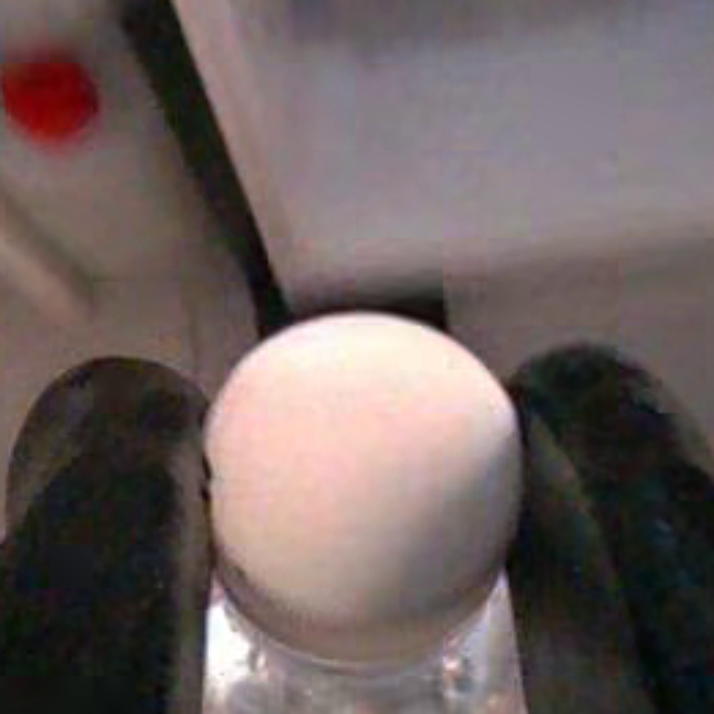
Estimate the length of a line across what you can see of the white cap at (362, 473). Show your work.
True size ~ 2.8 cm
Edge pixels: (362, 315), (362, 660)
Apparent size = 660 - 315 = 345 px
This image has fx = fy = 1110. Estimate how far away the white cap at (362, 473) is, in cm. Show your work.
Depth = focal length * true size / apparent size = 1110 * 2.8 / 345 = 9.0 cm
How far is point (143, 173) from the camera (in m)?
0.512
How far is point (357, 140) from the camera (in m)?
0.613
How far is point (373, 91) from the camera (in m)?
0.616
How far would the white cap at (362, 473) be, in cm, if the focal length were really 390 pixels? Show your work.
Depth = focal length * true size / apparent size = 390 * 2.8 / 345 = 3.2 cm
